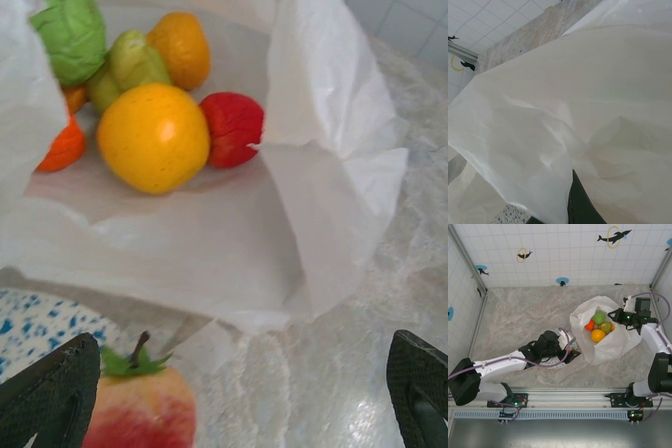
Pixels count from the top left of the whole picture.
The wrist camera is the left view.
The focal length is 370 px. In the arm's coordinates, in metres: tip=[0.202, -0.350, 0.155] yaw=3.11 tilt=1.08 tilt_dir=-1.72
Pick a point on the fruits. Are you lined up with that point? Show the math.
Fruits: at (154, 135)
Where the gripper would land, going straight down: (200, 407)
Error right in the image ~ -0.042 m
Error up in the image ~ 0.158 m
Image right, in the arm's axes = (cos(yaw), sin(yaw)) = (cos(3.11), sin(3.11)) = (-1.000, 0.032)
Image up, in the arm's axes = (-sin(yaw), cos(yaw)) = (-0.032, -1.000)
Move = error right * image right + error up * image up = -0.042 * (-1.000, 0.032) + 0.158 * (-0.032, -1.000) = (0.037, -0.159) m
New position = tip + move = (0.202, -0.350) + (0.037, -0.159) = (0.239, -0.509) m
Length of the move = sqrt(0.037**2 + (-0.159)**2) = 0.163 m
Lined up (within 0.02 m)? 0.163 >= 0.02, so no
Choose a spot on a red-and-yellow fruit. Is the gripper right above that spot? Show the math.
Red-and-yellow fruit: at (142, 410)
Where the gripper would land, going straight down: (200, 407)
Error right in the image ~ -0.028 m
Error up in the image ~ -0.004 m
Image right, in the arm's axes = (cos(yaw), sin(yaw)) = (cos(3.11), sin(3.11)) = (-1.000, 0.032)
Image up, in the arm's axes = (-sin(yaw), cos(yaw)) = (-0.032, -1.000)
Move = error right * image right + error up * image up = -0.028 * (-1.000, 0.032) + (-0.004) * (-0.032, -1.000) = (0.028, 0.003) m
New position = tip + move = (0.202, -0.350) + (0.028, 0.003) = (0.230, -0.347) m
Length of the move = sqrt(0.028**2 + 0.003**2) = 0.028 m
Lined up (within 0.02 m)? 0.028 >= 0.02, so no
